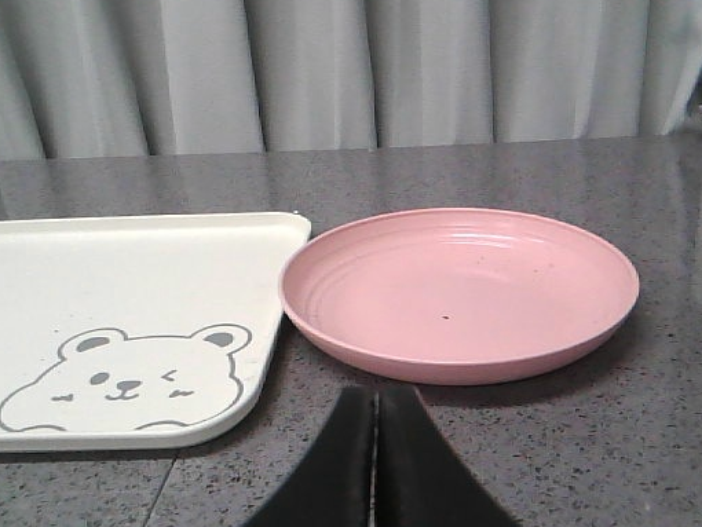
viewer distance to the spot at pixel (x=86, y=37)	72.6 centimetres
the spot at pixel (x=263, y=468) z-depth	28.4 centimetres
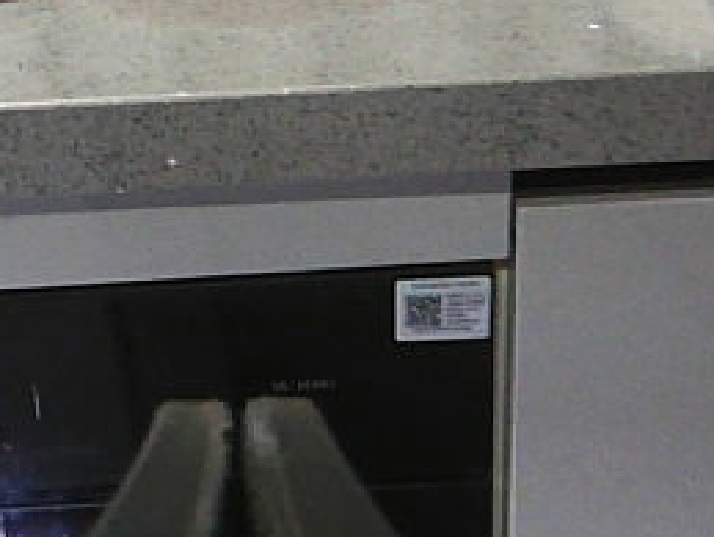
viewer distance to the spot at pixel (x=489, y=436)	61.7 centimetres
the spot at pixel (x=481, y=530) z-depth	64.3 centimetres
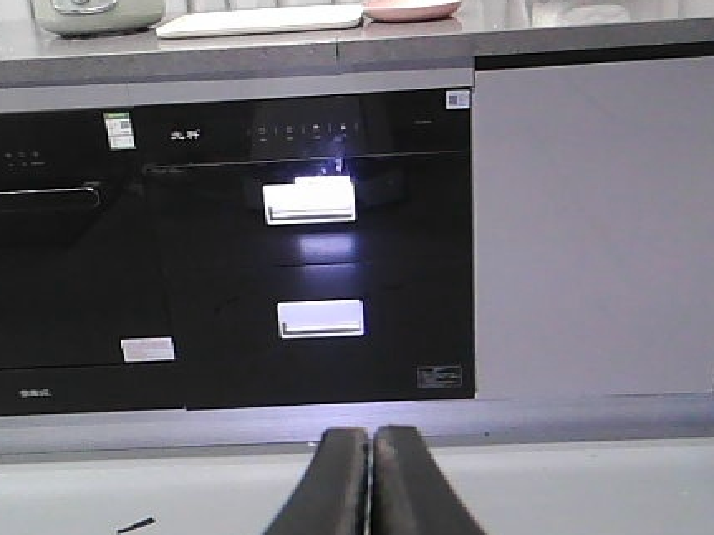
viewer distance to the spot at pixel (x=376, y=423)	168.1 centimetres
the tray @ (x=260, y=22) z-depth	156.6 centimetres
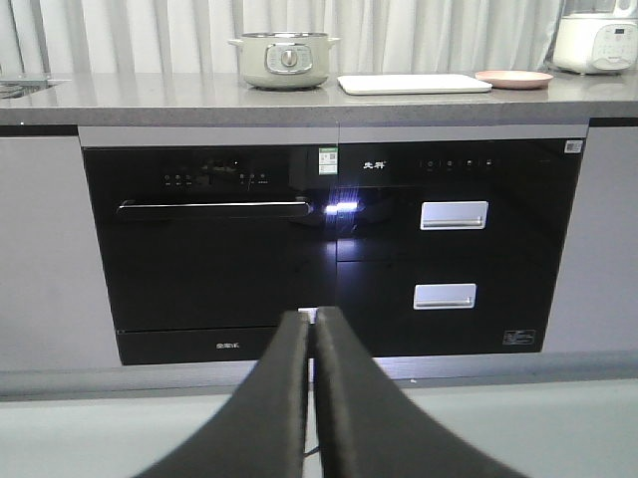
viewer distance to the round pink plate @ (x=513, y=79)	125.3 centimetres
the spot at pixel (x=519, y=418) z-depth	132.5 centimetres
